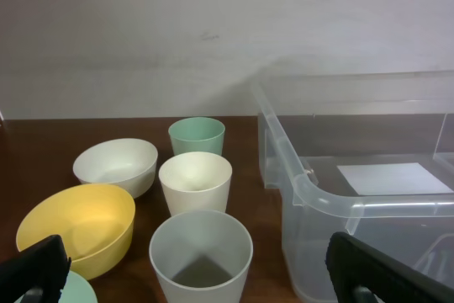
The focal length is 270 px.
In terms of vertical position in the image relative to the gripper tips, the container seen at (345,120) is further up.
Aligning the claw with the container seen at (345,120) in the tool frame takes 22.1 cm right and 6.7 cm down.
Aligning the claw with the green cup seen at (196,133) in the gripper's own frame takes 0.7 cm left and 8.3 cm down.
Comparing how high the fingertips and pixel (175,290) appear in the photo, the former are higher.
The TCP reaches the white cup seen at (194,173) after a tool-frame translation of 0.7 cm left, 9.7 cm down and 21.5 cm forward.
